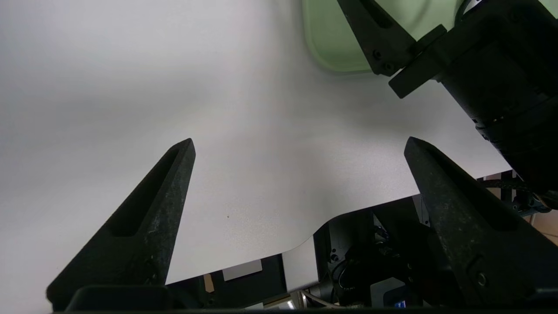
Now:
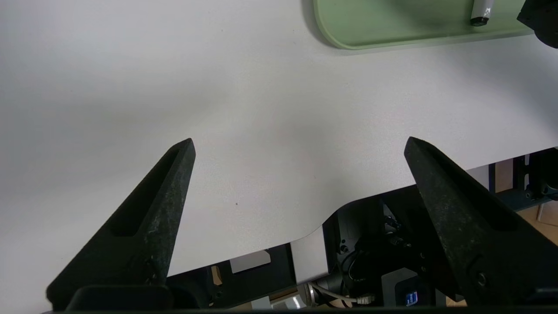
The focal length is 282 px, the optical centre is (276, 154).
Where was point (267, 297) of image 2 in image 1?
[260, 303]
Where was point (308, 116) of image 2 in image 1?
[298, 133]
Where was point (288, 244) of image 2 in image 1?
[280, 255]
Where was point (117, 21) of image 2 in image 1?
[116, 43]
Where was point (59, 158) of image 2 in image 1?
[58, 172]
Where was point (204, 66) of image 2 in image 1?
[199, 85]
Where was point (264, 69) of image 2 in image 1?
[256, 89]
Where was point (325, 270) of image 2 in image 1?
[315, 279]
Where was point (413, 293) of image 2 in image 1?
[401, 302]
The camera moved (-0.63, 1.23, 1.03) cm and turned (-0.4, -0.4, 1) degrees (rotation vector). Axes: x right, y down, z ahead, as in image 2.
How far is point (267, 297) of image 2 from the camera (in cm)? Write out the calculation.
In image 1: (260, 303)
Lens distortion: small
Corrected for the turn = (260, 303) rotated by (0.4, 0.4, -1) degrees = (265, 301)
Parallax in y = 301 − 297 = 4 px, too small to triangulate
Depth ≈ 39.4 cm
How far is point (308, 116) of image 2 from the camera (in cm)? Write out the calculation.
In image 1: (298, 133)
Lens distortion: small
Corrected for the turn = (298, 133) rotated by (0.4, 0.4, -1) degrees = (300, 131)
Parallax in y = 131 − 116 = 15 px
Pixels from centre = 131 − 154 = -23 px
Depth = (focal length × move down − pixels from centre × move ahead) / parallax = (282 × 1.23 − (-23) × 1.03) / 15 = (346.86 − (-23.69)) / 15 = 370.55 / 15 = 24.7 cm
